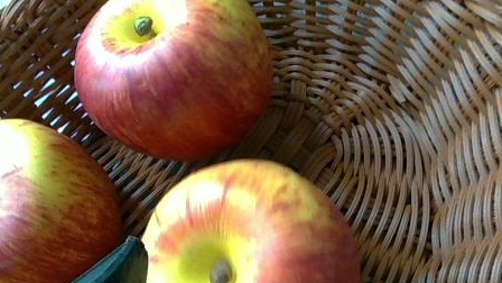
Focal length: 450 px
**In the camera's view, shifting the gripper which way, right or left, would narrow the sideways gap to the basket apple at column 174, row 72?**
left

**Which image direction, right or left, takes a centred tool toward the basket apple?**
left

